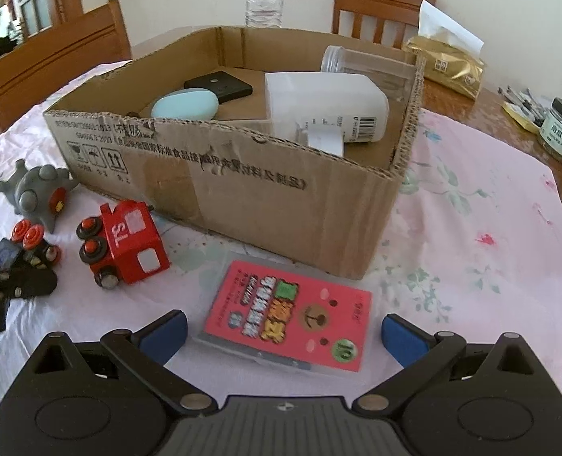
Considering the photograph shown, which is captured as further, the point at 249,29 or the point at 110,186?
the point at 249,29

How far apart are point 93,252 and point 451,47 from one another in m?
0.512

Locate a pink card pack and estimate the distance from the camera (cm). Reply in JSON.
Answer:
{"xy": [291, 319], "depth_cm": 14.0}

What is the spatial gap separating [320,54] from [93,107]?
241mm

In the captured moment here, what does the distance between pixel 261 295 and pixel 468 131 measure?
11.96 inches

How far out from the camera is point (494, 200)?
21.3cm

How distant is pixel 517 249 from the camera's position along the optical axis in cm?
17.9

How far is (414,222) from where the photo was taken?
19.2 cm

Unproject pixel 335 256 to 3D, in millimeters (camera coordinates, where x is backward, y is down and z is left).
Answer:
(-147, 14, -27)

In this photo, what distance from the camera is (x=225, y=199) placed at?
15.0 centimetres

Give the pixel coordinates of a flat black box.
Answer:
(218, 86)

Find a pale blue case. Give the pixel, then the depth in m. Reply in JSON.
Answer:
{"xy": [184, 105], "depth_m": 0.223}

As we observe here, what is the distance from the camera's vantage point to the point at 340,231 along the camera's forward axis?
13.3 cm

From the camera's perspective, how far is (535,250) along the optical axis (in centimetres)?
17.8

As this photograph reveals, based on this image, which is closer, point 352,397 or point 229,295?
point 352,397

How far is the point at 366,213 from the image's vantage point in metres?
0.119

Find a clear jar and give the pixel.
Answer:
(359, 60)

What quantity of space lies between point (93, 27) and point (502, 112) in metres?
0.826

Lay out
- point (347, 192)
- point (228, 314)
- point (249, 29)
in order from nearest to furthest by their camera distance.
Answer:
point (347, 192) < point (228, 314) < point (249, 29)

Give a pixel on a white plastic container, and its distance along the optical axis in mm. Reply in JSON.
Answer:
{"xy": [328, 102], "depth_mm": 186}

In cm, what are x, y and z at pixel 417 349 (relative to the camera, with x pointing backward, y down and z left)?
(-9.6, 4.4, -5.0)

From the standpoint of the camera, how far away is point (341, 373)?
5.14 inches
